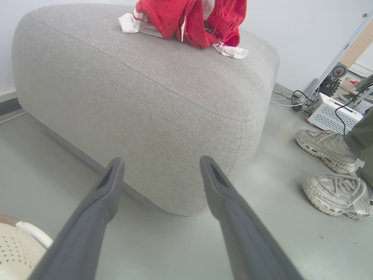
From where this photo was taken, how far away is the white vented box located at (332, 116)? Depth: 49.0in.
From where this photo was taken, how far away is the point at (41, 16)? Depth: 13.9in.
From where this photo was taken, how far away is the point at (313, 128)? Depth: 50.7in.
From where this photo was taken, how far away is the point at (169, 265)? Depth: 16.3in.
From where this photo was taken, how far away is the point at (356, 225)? Depth: 28.3in.
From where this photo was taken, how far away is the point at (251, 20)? Depth: 55.2in.
